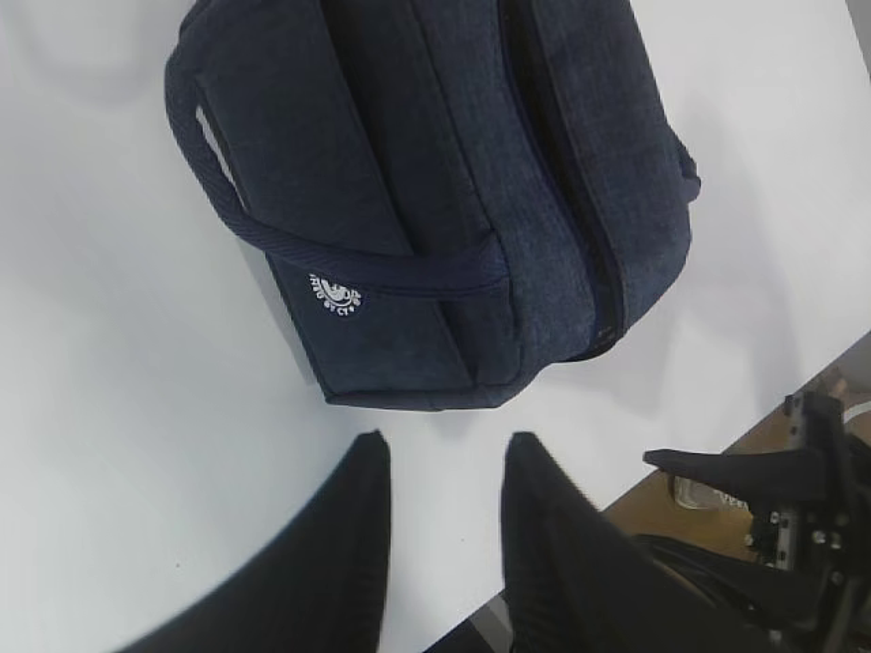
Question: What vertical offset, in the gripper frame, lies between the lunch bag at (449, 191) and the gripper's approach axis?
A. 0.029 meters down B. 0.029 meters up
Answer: B

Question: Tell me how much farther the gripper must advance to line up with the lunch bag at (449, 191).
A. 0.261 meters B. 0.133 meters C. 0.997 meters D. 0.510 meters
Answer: B

